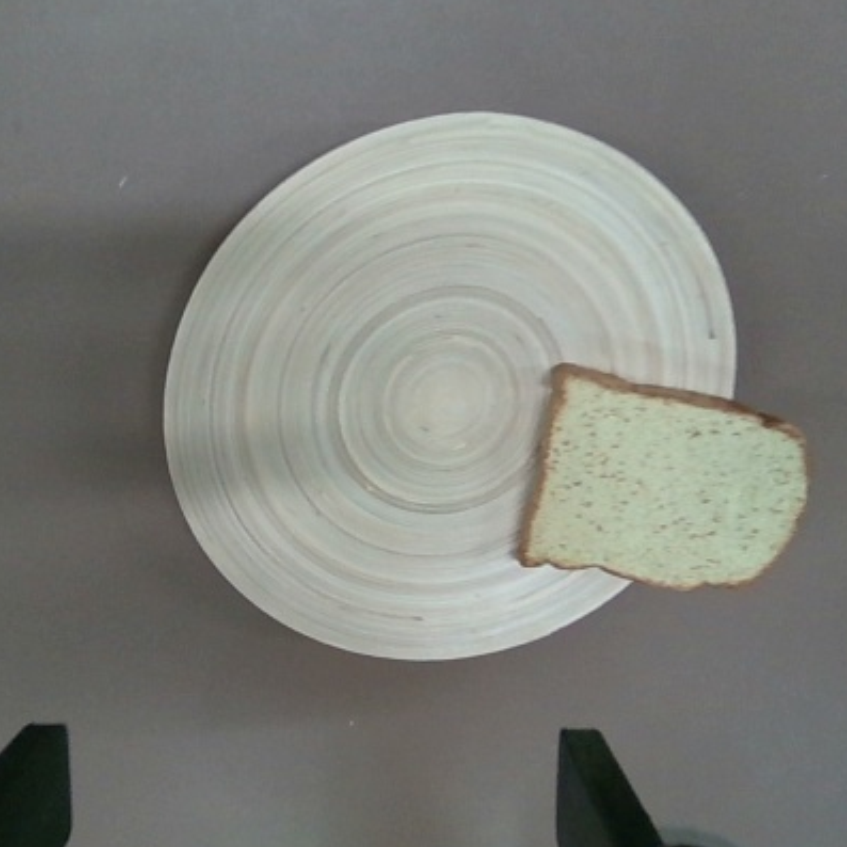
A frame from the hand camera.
Moving the bread at (668, 487) horizontally to reach the plate at (374, 331): right or left?
=> left
Is the bread at (668, 487) narrow enough for the fingers, given they open to 100 millimetres?
=> No
In screen terms, is the plate at (374, 331) up or down from the bread at (668, 487)?
=> up
